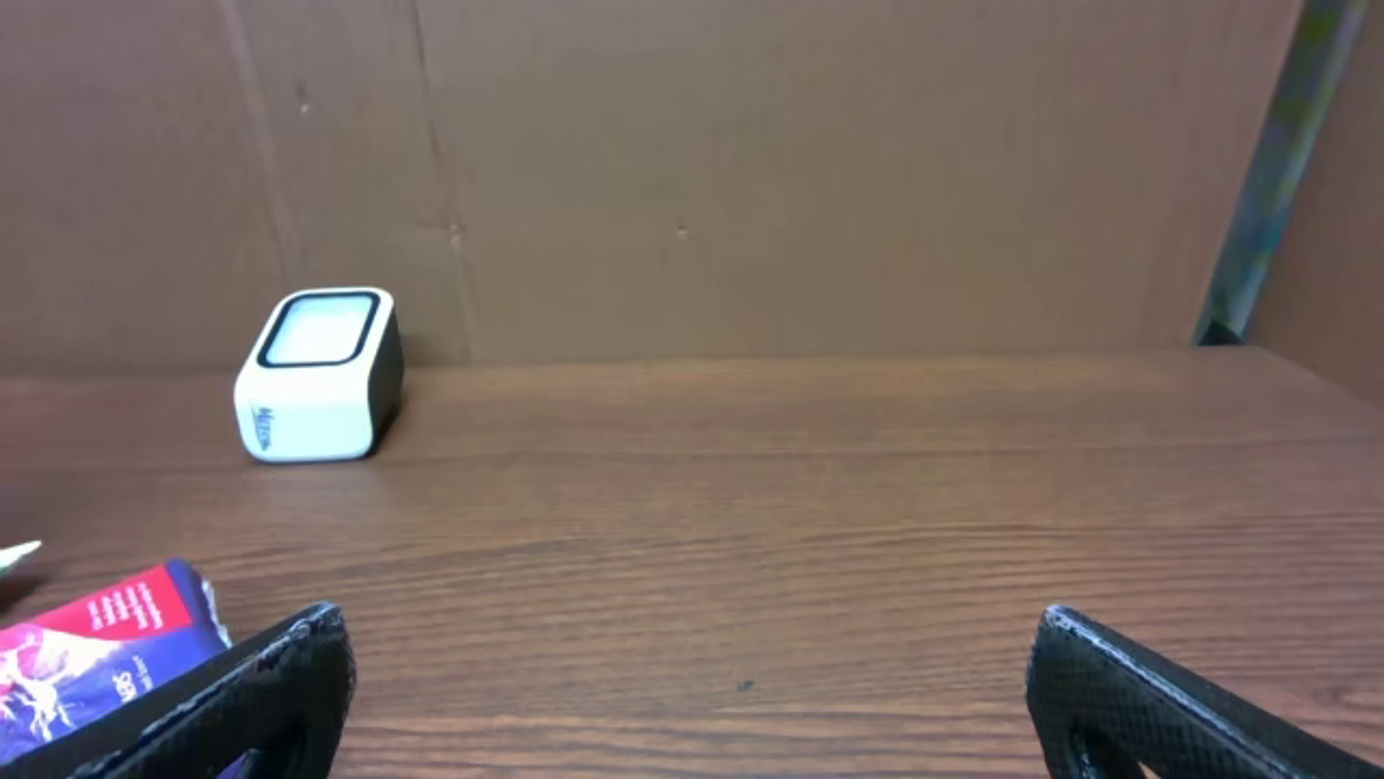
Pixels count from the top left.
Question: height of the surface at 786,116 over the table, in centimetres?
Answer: 20.8 cm.

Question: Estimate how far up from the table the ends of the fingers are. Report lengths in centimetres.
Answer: 18.3 cm.

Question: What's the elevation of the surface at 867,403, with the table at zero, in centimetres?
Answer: 0.0 cm.

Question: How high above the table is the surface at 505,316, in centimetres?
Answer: 4.3 cm.

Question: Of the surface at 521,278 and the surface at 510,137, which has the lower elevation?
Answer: The surface at 521,278.

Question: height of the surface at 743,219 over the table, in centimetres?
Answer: 12.6 cm.

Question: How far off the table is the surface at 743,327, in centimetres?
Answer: 2.8 cm.

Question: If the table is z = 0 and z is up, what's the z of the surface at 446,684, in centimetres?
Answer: 0.0 cm.

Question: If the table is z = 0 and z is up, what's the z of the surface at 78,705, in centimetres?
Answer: 6.0 cm.

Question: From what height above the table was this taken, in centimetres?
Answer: 25.5 cm.

